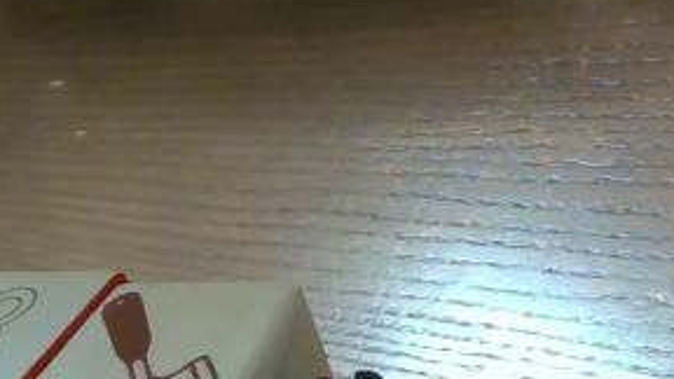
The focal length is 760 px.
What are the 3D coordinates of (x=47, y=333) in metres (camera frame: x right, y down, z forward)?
(-0.044, 0.022, 0.116)

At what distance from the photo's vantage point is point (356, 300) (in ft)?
0.668

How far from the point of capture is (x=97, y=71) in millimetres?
228

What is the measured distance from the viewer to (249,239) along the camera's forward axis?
0.704 feet

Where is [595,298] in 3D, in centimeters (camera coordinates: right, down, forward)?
(6.0, 2.5, 17.7)

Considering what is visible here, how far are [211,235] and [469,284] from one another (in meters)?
0.076

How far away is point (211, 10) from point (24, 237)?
107 mm

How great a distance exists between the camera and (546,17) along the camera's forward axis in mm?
170

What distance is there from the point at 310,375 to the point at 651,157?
0.096 metres

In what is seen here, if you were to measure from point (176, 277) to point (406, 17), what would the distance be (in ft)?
0.340

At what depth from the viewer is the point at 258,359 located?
0.336ft

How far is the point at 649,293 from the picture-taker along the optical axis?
0.172 m

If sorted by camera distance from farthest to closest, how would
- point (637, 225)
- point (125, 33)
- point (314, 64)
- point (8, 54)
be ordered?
point (8, 54)
point (125, 33)
point (314, 64)
point (637, 225)

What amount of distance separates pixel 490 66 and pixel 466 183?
29 mm

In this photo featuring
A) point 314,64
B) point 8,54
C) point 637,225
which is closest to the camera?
point 637,225

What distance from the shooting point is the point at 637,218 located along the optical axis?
6.68 inches

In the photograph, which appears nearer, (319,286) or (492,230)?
(492,230)

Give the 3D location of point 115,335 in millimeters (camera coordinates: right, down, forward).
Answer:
(-33, 21, 112)

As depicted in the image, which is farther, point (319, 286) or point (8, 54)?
point (8, 54)

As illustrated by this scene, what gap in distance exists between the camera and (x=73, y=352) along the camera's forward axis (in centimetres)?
11.1

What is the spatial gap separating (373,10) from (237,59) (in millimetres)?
42

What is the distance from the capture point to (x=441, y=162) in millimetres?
187

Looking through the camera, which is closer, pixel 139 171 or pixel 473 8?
pixel 473 8
